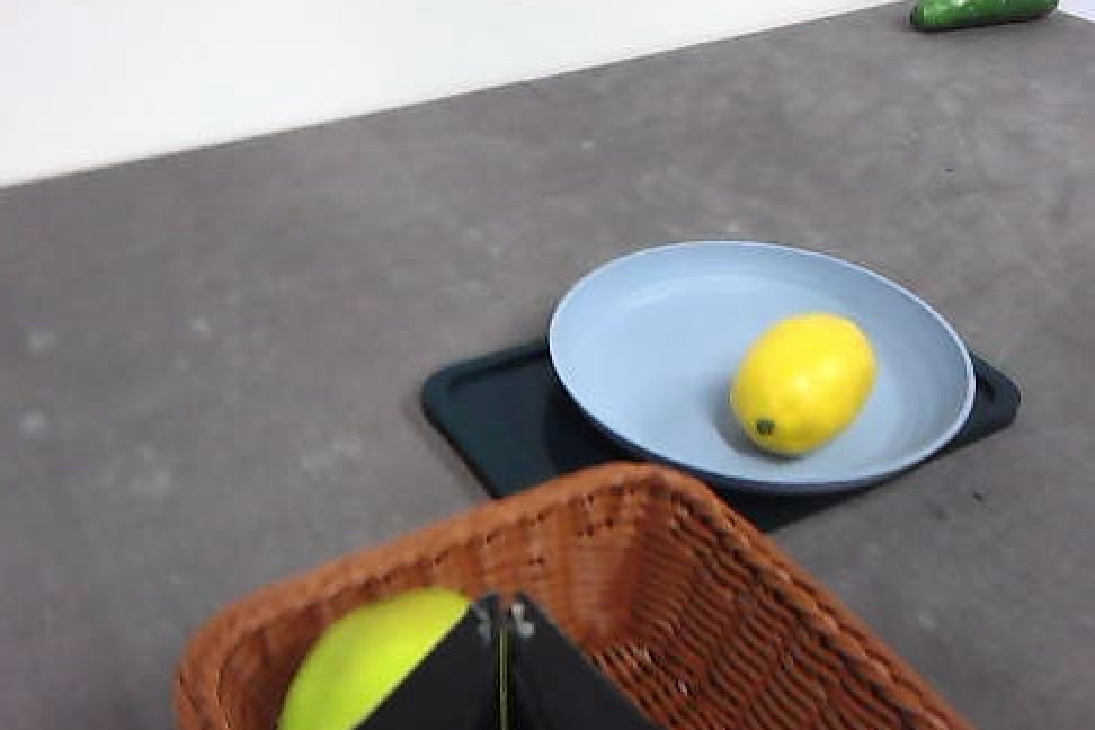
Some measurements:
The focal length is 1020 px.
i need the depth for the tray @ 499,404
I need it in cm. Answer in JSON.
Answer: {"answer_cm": 51.0}
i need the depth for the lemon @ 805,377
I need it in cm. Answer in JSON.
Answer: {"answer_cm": 45.0}
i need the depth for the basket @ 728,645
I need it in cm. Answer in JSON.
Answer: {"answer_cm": 35.5}
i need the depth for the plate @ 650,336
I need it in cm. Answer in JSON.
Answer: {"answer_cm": 55.3}
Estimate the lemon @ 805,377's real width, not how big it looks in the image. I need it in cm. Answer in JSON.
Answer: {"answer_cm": 7.4}
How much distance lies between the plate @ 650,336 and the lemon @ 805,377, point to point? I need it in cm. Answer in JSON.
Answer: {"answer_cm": 11.9}
